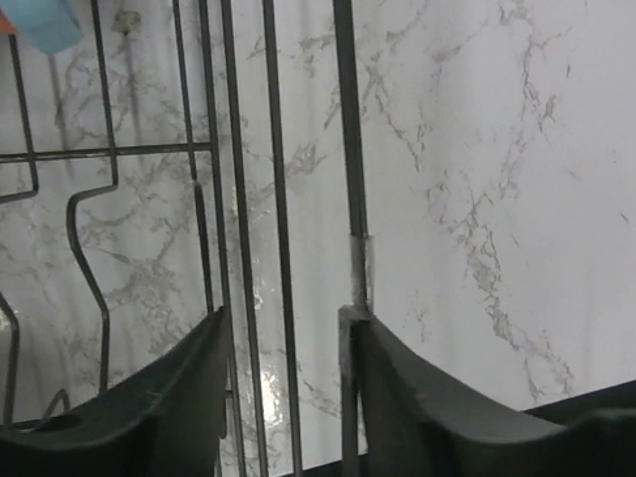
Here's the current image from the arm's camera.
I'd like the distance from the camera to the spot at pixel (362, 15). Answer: around 24.2 centimetres
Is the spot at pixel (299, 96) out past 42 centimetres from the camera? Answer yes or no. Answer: no
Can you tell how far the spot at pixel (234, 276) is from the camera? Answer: around 24.2 centimetres
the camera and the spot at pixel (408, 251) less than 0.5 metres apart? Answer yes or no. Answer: yes
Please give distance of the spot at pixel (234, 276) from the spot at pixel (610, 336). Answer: around 23.2 centimetres
